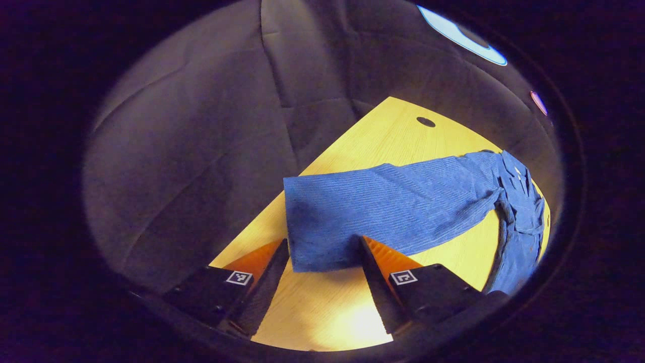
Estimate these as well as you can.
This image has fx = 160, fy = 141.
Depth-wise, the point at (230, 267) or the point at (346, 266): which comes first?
point at (230, 267)
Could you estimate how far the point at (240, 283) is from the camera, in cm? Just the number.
6.2
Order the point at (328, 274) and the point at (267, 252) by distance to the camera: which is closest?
point at (267, 252)
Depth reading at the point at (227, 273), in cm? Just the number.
7.0
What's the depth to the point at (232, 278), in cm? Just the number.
6.6
